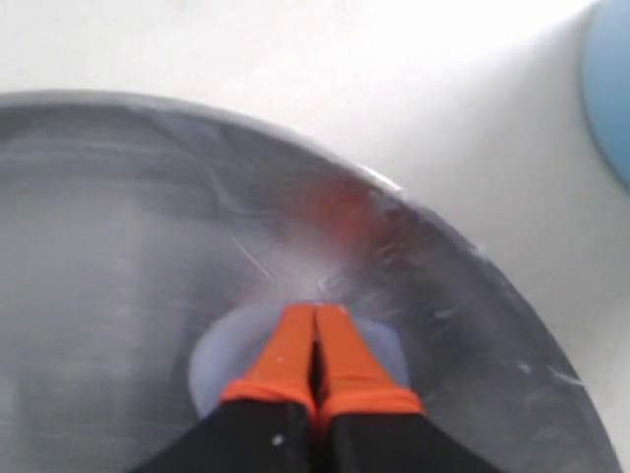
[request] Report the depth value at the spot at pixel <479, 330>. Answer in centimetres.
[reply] Approx. 12.5 centimeters
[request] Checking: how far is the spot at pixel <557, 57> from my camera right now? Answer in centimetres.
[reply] Approx. 14.7 centimeters
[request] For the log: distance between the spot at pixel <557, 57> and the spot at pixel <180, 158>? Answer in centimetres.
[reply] Approx. 11.4 centimeters
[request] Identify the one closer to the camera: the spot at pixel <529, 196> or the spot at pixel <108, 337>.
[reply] The spot at pixel <108, 337>
